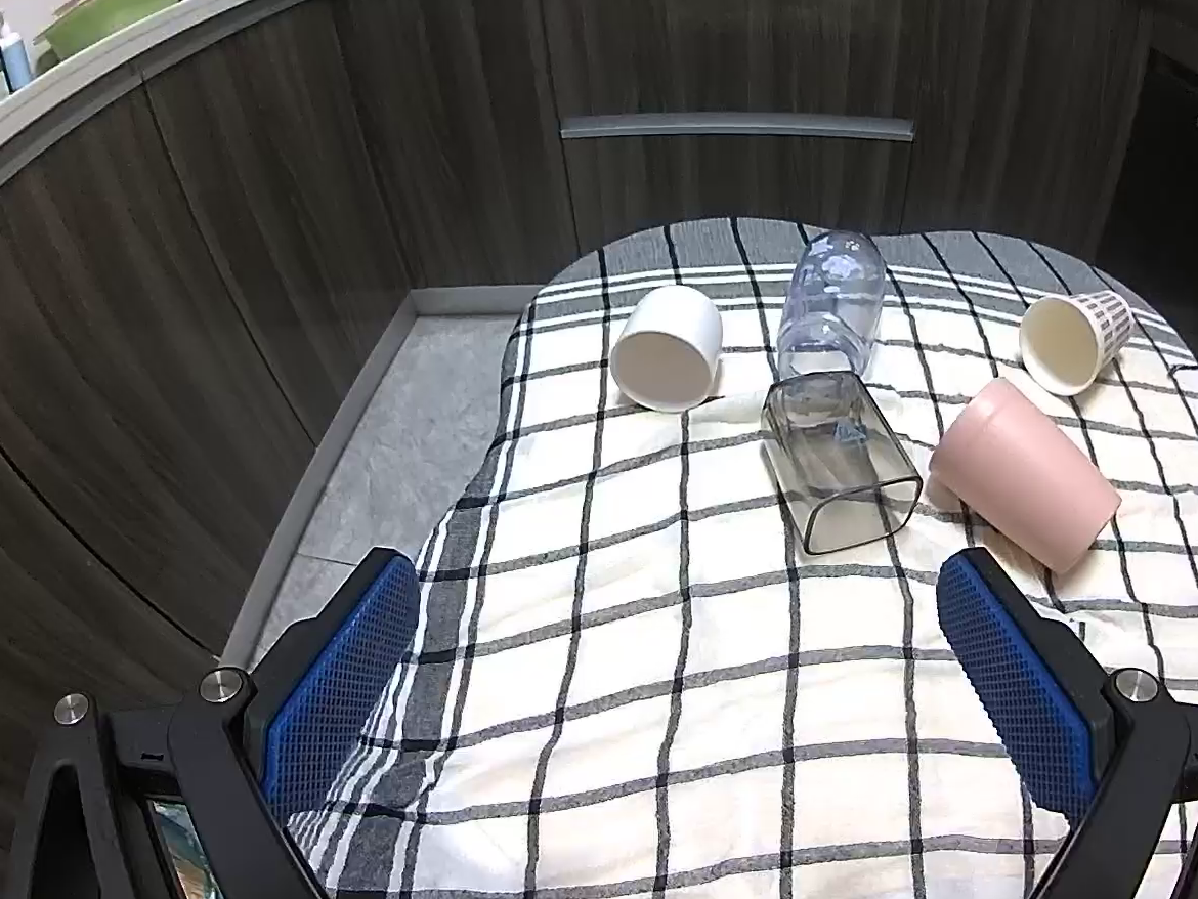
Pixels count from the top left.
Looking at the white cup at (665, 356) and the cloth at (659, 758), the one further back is the white cup.
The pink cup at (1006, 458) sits 0.309 m from the camera.
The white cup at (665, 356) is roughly 0.062 m across.
